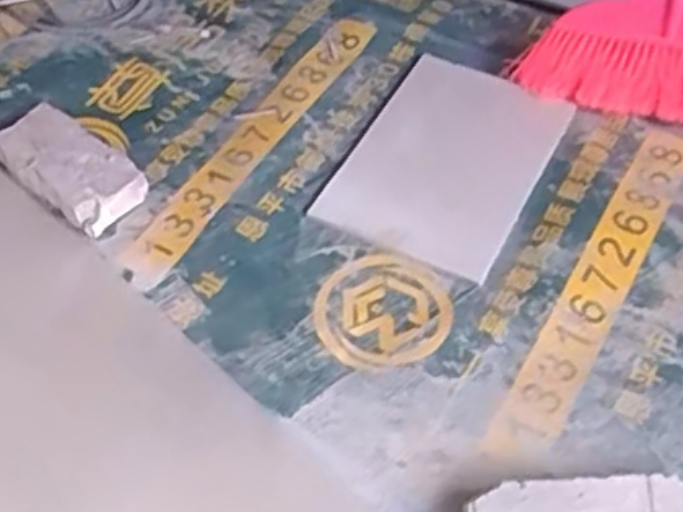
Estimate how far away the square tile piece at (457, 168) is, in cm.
124.9
